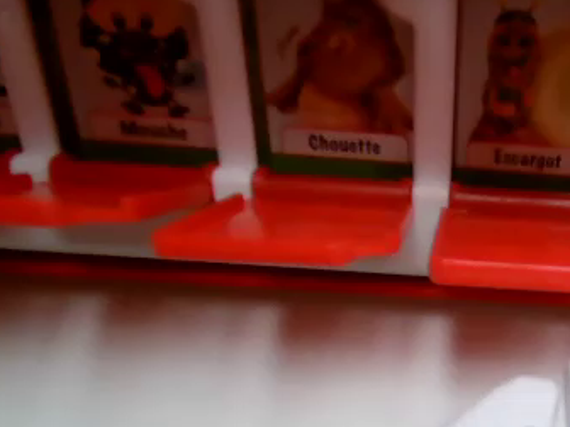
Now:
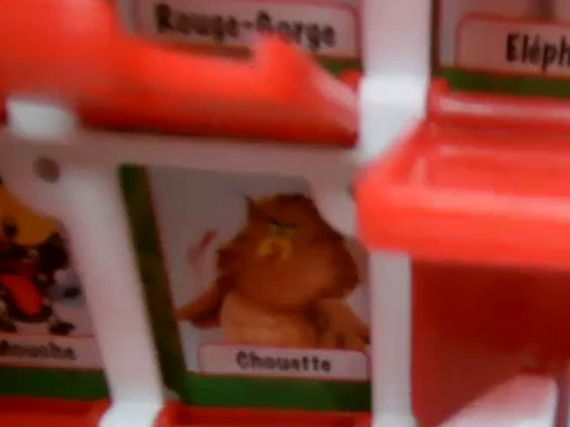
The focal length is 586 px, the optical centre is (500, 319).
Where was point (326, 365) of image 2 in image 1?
[376, 147]
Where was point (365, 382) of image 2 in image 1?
[406, 161]
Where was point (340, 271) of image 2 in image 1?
[390, 63]
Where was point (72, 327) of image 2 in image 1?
[186, 110]
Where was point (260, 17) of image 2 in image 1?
out of view
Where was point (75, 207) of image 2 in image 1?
out of view
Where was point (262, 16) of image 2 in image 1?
out of view
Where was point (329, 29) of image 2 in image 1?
out of view
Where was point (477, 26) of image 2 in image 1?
out of view
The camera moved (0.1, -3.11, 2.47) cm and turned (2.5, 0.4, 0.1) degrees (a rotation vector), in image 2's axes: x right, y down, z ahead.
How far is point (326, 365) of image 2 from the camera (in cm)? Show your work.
Match in image 1: (376, 147)
Lens distortion: small
Without the rotation = (376, 147) rotated by (-2.5, -0.4, -0.1) degrees = (373, 174)
Parallax in y = 174 − 365 = -191 px
Pixels from centre = 174 − 319 = -145 px
Depth = (focal length × move down − pixels from centre × move ahead) ÷ parallax = (586 × (-3.11) − (-145) × 2.47) ÷ (-191) = (-1822.46 − (-358.15)) ÷ (-191) = -1464.31 ÷ (-191) = 7.7 cm
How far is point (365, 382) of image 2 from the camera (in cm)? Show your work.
Match in image 1: (406, 161)
Lens distortion: small
Without the rotation = (406, 161) rotated by (-2.5, -0.4, -0.1) degrees = (403, 188)
Parallax in y = 188 − 382 = -194 px
Pixels from centre = 188 − 319 = -131 px
Depth = (focal length × move down − pixels from centre × move ahead) ÷ parallax = (586 × (-3.11) − (-131) × 2.47) ÷ (-194) = (-1822.46 − (-323.57)) ÷ (-194) = -1498.89 ÷ (-194) = 7.7 cm
